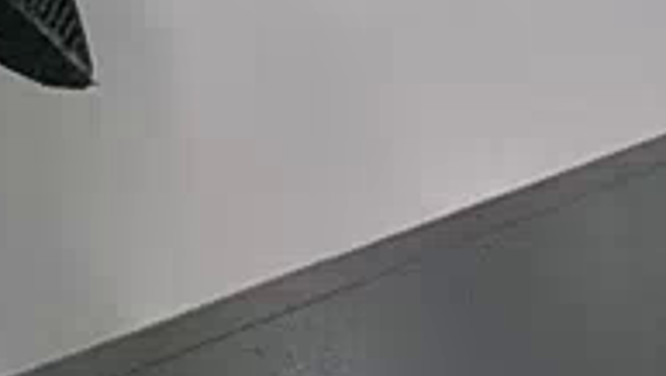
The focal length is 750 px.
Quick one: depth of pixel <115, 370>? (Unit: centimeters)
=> Estimated at 103.2 cm.
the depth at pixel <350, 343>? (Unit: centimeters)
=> 117.5 cm.
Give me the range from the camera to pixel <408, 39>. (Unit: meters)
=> Estimated at 0.331 m.
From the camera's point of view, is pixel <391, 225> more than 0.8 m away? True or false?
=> False
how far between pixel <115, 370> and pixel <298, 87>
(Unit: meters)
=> Somewhere around 0.836 m.
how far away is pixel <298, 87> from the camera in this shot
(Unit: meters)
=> Somewhere near 0.303 m.
